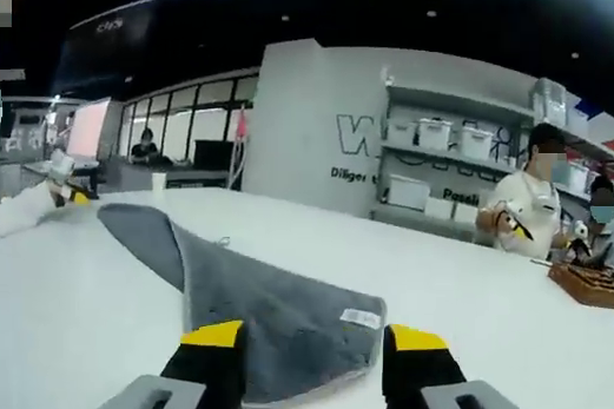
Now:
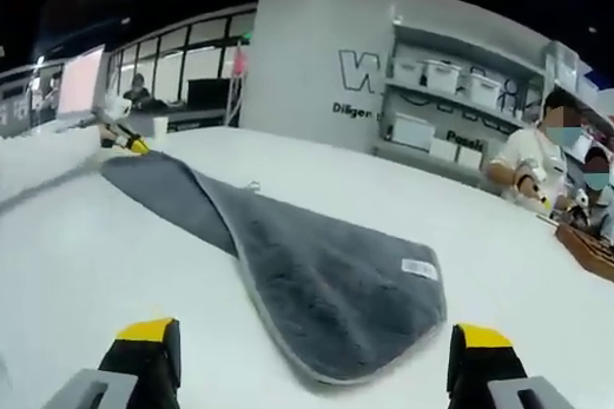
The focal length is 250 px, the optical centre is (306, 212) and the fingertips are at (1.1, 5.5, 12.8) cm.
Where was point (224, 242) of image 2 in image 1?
[178, 282]
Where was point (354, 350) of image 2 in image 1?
[259, 380]
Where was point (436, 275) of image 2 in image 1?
[378, 324]
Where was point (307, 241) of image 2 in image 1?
[249, 287]
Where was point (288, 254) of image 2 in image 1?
[223, 293]
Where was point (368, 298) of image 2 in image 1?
[289, 340]
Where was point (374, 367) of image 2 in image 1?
[275, 397]
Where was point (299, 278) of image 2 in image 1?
[228, 315]
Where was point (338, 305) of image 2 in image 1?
[257, 340]
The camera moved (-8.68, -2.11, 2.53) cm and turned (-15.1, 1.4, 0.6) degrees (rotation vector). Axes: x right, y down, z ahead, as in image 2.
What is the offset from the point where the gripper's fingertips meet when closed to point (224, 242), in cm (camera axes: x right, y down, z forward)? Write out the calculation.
Same point in image 1: (178, 282)
Lens distortion: too large to triangulate
Estimated depth: about 30.6 cm
Right of the camera: about -10.4 cm
Down from the camera: about 3.8 cm
From the fingertips = (right, down, depth) - fingertips = (-10.4, 3.8, 30.6) - (1.1, 5.5, 12.8) = (-11.5, -1.7, 17.8) cm
If I closed now, would that point be between the fingertips? no
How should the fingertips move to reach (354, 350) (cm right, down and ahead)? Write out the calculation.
Same point in image 1: (259, 380)
Lens distortion: too large to triangulate
Estimated depth: about 18.4 cm
Right of the camera: about 4.0 cm
Down from the camera: about 11.6 cm
From the fingertips = (right, down, depth) - fingertips = (4.0, 11.6, 18.4) - (1.1, 5.5, 12.8) = (2.9, 6.1, 5.6) cm
If I closed now, would that point be between the fingertips? no
